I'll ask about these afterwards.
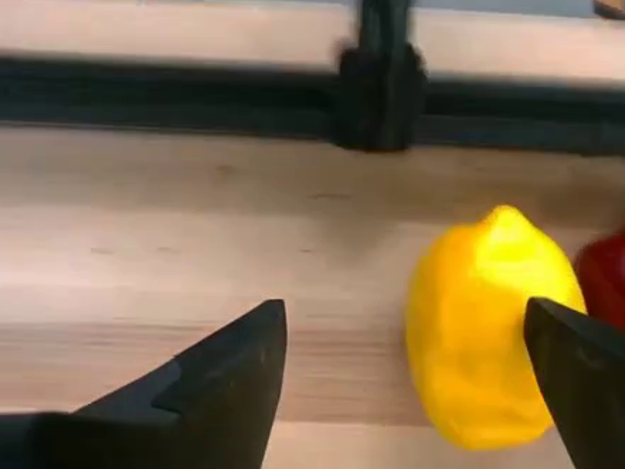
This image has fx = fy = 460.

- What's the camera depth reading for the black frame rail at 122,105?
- Estimated at 14.7 cm.
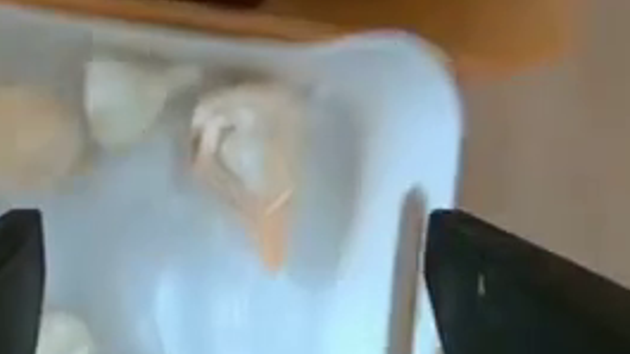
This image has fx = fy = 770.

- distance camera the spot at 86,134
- It's about 25.9 cm away.
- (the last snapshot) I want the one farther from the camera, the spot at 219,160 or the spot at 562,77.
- The spot at 562,77 is the farther one.
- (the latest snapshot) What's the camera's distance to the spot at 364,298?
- I'd say 27.0 cm.
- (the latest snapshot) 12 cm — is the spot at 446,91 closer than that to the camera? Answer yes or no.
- no
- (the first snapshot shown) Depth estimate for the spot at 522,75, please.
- Depth: 13.9 cm.
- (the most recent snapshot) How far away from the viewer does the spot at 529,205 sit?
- I'd say 31.7 cm.
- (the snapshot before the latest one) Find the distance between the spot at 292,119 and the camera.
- The depth is 13.9 cm.
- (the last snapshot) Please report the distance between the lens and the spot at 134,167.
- 27.4 cm.
